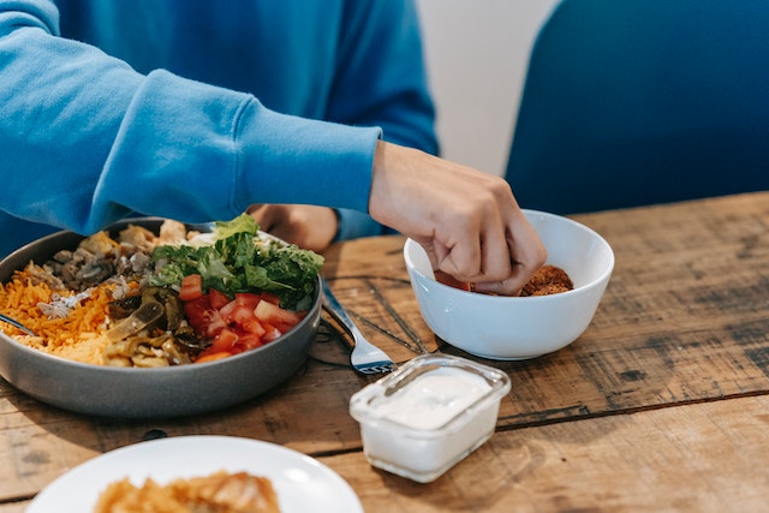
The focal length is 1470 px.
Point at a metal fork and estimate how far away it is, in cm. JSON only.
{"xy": [362, 346], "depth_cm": 112.2}
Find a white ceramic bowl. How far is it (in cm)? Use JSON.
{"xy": [519, 314], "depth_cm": 107.8}
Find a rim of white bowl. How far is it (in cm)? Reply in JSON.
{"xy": [529, 298], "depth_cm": 107.2}
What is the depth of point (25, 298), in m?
1.10
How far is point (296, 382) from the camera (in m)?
1.09
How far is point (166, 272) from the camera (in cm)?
109.2
